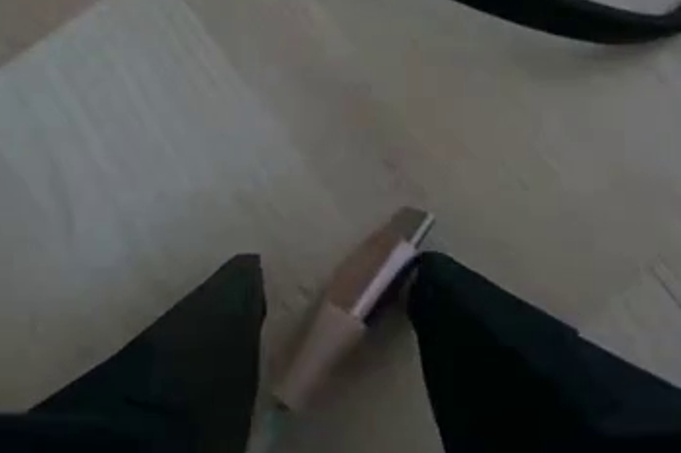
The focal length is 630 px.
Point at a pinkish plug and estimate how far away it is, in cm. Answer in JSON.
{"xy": [360, 296], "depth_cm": 9.9}
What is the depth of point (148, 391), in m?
0.061
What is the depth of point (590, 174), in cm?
10.6
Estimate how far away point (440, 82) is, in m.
0.108
